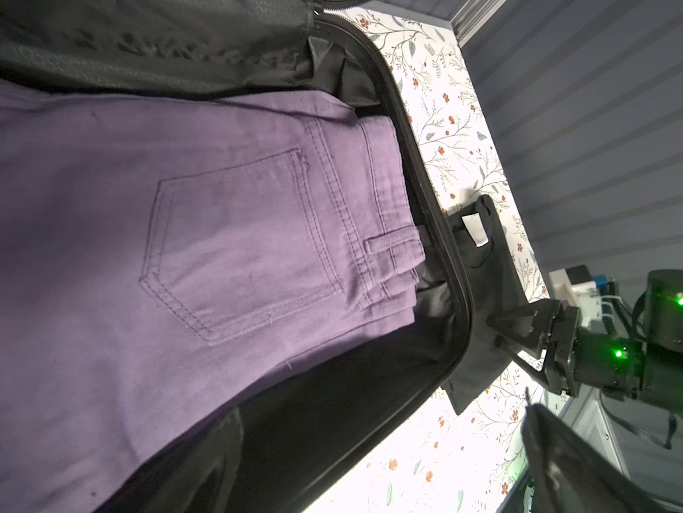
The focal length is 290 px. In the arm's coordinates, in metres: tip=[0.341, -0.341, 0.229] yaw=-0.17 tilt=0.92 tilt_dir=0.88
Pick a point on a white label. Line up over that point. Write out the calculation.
White label: pixel (471, 219)
Spot straight below the gripper: (262, 382)
Error right in the image ≈ 0.285 m
Error up in the image ≈ 0.200 m
Image right, in the arm's axes = (cos(yaw), sin(yaw)) = (cos(-0.17), sin(-0.17)) = (0.986, -0.169)
Image up, in the arm's axes = (-sin(yaw), cos(yaw)) = (0.169, 0.986)
Move = error right * image right + error up * image up = 0.285 * (0.986, -0.169) + 0.200 * (0.169, 0.986) = (0.315, 0.149) m
New position = tip + move = (0.341, -0.341) + (0.315, 0.149) = (0.656, -0.192) m
Length of the move = sqrt(0.315^2 + 0.149^2) = 0.348 m
Lined up to begin with (within 0.02 m)? 0.348 >= 0.02, so no
